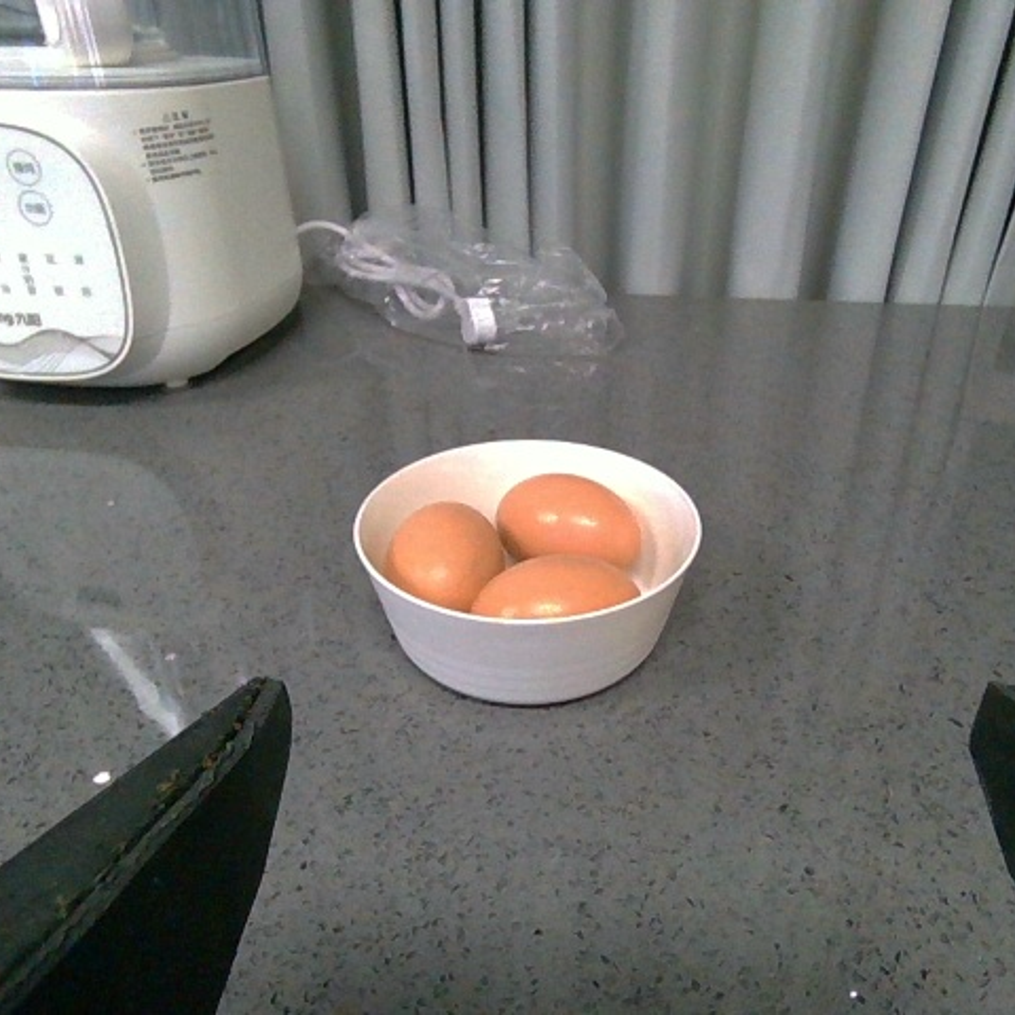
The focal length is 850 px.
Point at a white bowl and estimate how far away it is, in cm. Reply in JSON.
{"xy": [485, 656], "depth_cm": 25.6}
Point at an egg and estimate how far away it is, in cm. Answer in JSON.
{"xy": [447, 555], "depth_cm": 28.3}
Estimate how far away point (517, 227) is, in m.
0.68
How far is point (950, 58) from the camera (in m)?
0.59
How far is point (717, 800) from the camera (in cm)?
24.5
